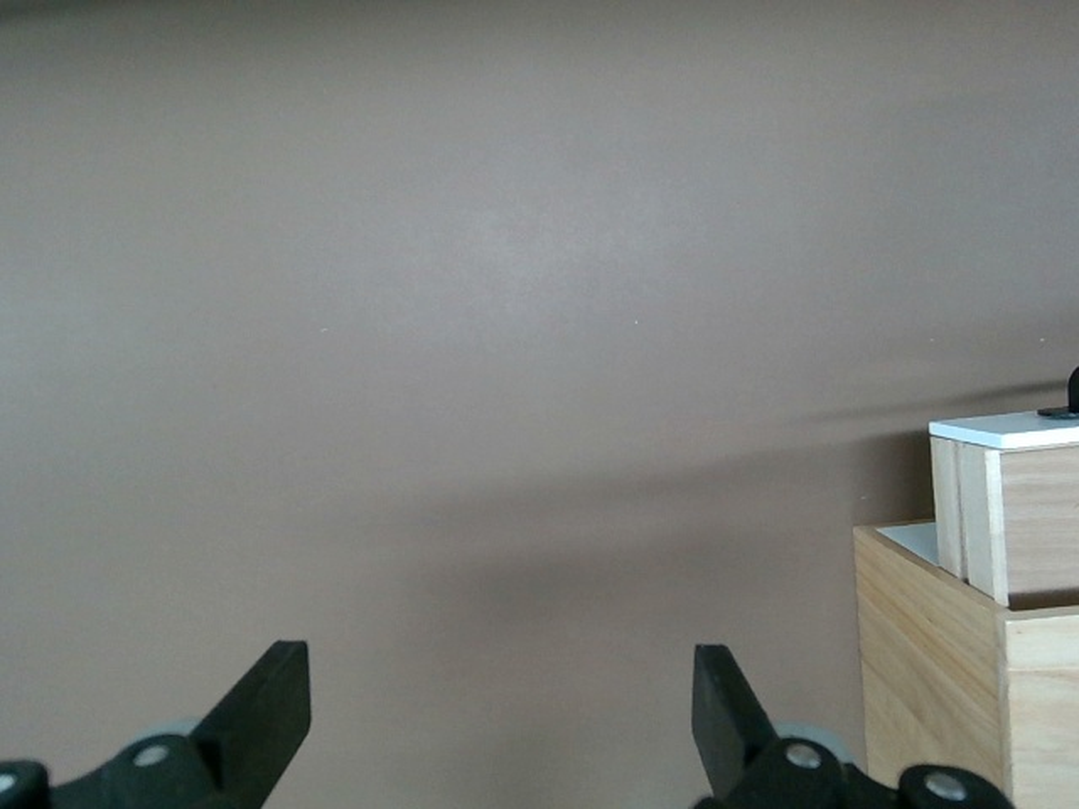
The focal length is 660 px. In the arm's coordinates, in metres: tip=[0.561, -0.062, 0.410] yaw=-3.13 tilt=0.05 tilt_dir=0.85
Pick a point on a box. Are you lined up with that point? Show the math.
Box: pixel (968, 678)
Going straight down, the gripper lands at: (549, 422)
Gap right in the picture: about 0.277 m
Gap up in the picture: about -0.152 m
Picture right, in the arm's axes = (cos(yaw), sin(yaw)) = (cos(-3.13), sin(-3.13)) = (-1.000, -0.012)
Picture up, in the arm's axes = (-sin(yaw), cos(yaw)) = (0.012, -1.000)
Move = gap right * picture right + gap up * picture up = 0.277 * (-1.000, -0.012) + (-0.152) * (0.012, -1.000) = (-0.279, 0.149) m
New position = tip + move = (0.561, -0.062) + (-0.279, 0.149) = (0.282, 0.087) m
Distance to move = sqrt((-0.279)^2 + 0.149^2) = 0.316 m
Lined up (within 0.02 m)? 0.316 >= 0.02, so no
